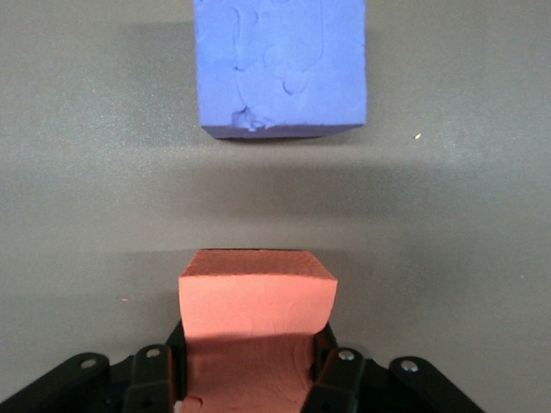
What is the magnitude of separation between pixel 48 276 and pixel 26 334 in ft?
0.112

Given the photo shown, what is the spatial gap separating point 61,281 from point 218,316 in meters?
0.106

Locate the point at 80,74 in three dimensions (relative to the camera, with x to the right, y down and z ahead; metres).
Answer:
(-0.096, -0.065, 0.167)

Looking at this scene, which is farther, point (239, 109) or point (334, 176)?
point (334, 176)

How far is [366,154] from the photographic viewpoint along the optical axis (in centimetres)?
18.6

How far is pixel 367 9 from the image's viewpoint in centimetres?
17.7

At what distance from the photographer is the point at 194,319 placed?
0.124m

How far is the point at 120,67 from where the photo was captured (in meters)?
0.168

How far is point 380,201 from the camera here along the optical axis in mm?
190

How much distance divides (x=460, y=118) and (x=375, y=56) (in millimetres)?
59

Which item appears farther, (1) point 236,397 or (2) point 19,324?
(2) point 19,324

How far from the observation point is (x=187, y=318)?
124 millimetres

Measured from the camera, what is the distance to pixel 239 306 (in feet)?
0.410

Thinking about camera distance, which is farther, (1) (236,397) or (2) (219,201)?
(2) (219,201)

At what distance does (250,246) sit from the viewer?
0.186 meters

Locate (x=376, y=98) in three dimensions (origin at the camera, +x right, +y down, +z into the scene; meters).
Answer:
(0.055, -0.058, 0.183)

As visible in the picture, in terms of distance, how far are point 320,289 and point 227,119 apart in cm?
7.1

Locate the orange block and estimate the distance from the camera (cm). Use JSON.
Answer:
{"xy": [255, 297], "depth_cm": 12.5}
